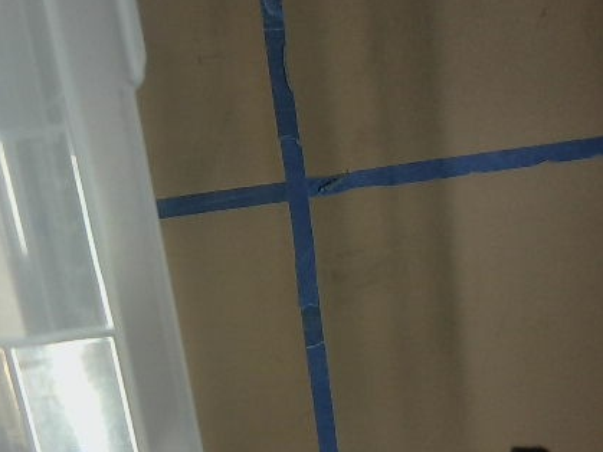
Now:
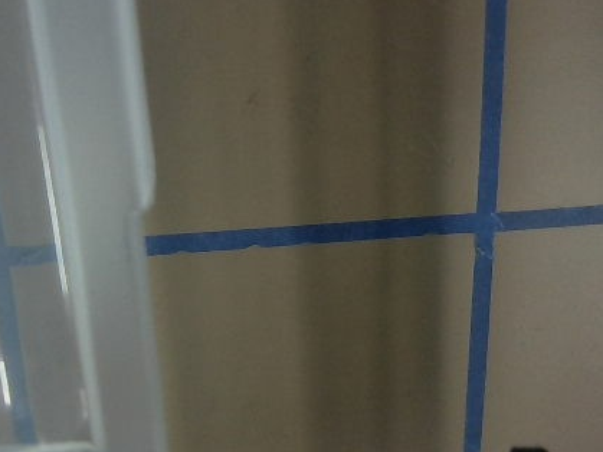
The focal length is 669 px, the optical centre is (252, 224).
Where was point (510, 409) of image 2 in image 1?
out of view
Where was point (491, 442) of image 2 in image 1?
out of view
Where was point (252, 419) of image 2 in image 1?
[540, 341]
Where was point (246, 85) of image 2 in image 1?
out of view
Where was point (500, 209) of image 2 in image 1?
out of view
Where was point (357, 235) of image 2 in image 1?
out of view
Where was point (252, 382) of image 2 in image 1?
[541, 302]
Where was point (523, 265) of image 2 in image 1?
out of view
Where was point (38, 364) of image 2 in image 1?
[333, 293]
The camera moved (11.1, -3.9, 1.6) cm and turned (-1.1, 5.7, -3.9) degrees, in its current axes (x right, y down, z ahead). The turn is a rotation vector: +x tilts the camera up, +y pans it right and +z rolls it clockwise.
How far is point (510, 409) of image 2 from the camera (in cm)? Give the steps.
In image 1: out of view, so can't triangulate
Estimated depth ≈ 36.4 cm
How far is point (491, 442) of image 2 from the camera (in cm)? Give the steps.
In image 1: out of view, so can't triangulate
Estimated depth ≈ 36.9 cm
